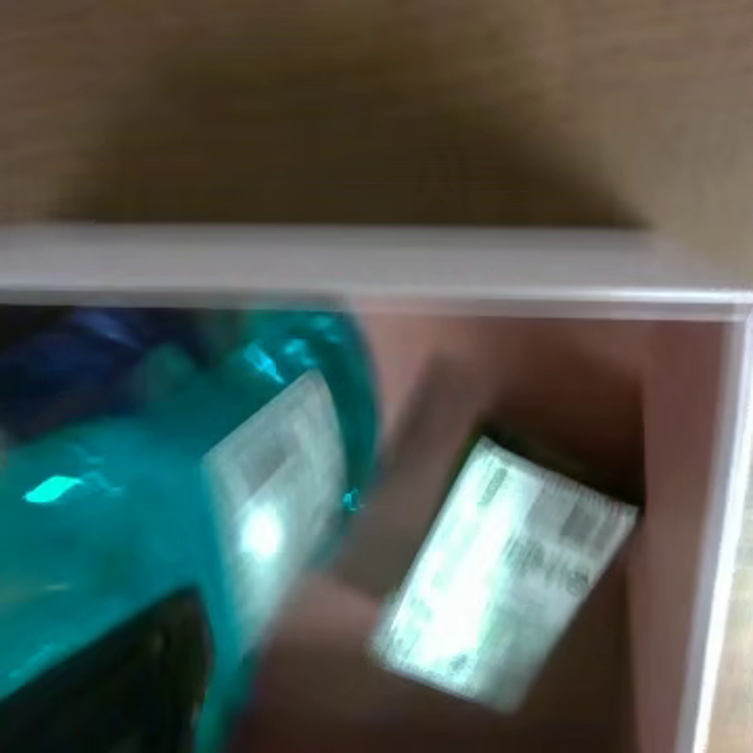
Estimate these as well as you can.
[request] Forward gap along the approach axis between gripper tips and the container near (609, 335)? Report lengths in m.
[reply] 0.125
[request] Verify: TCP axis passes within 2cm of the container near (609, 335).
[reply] No.
